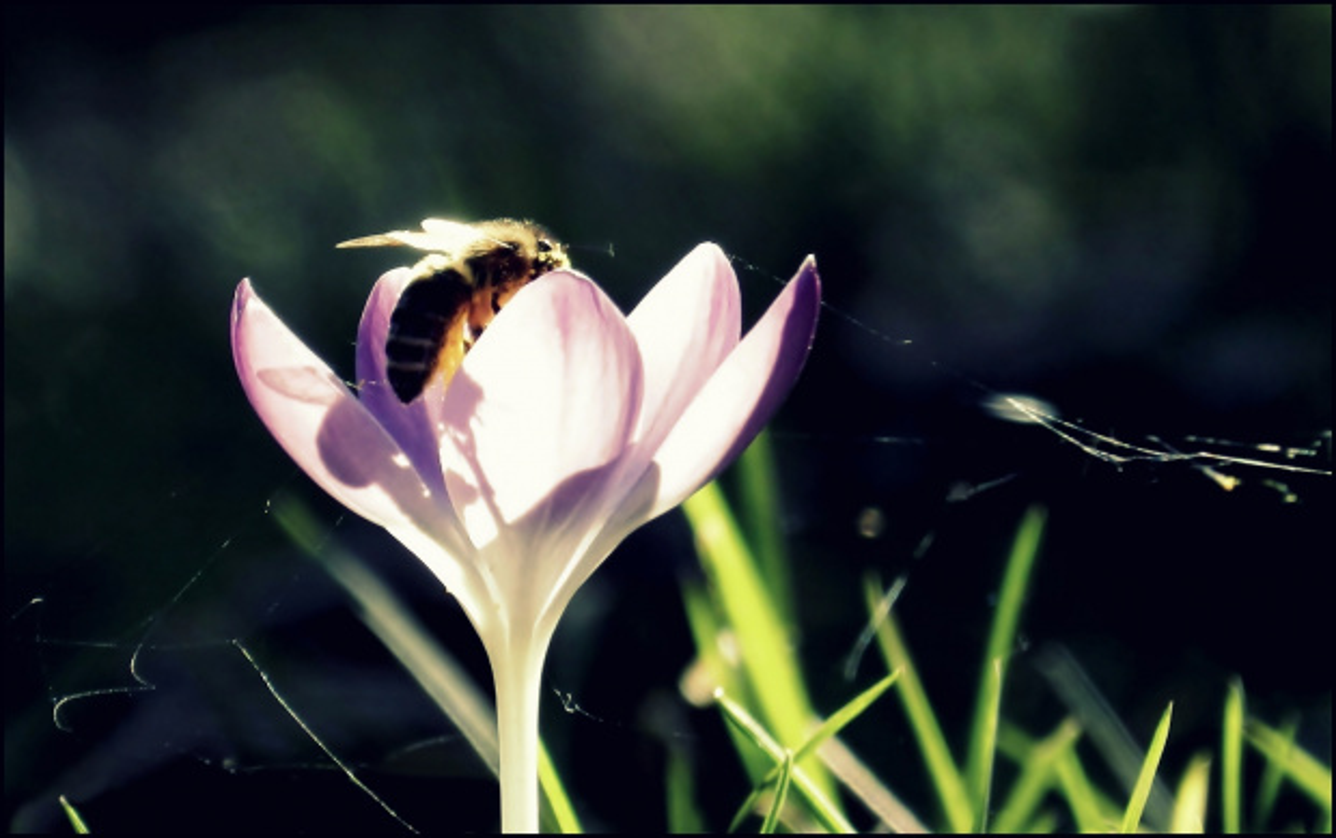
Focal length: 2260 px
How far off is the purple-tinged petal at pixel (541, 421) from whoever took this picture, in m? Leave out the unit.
0.14
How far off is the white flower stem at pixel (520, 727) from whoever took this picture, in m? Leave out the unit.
0.14
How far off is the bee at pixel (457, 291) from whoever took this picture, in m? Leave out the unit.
0.17
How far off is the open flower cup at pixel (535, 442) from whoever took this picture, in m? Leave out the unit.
0.14
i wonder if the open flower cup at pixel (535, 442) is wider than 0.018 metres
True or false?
True
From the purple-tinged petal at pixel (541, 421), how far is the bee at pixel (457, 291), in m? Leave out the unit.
0.03
